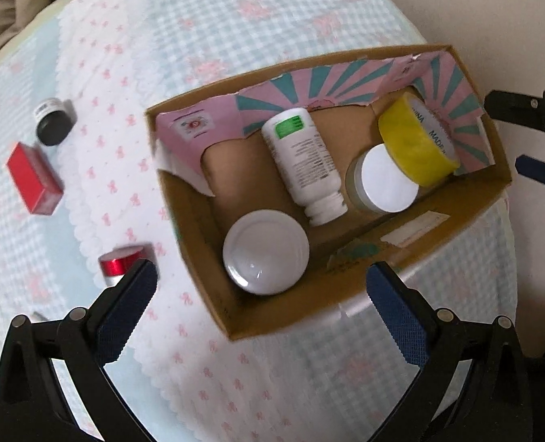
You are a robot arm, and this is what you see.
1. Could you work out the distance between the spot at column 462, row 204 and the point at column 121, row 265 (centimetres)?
32.8 centimeters
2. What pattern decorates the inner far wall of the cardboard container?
It bears a pattern of teal rays radiating across a pink background.
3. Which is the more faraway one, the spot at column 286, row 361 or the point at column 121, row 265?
the spot at column 286, row 361
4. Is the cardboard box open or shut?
It is open.
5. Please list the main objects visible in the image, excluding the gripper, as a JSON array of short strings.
["cardboard box", "white bottle with a green label", "round white lidded container", "white-topped jar", "yellow roll-shaped object", "red box", "small black and white object", "small red and silver cylindrical object", "patterned fabric"]
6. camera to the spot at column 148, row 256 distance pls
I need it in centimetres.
23.8 centimeters
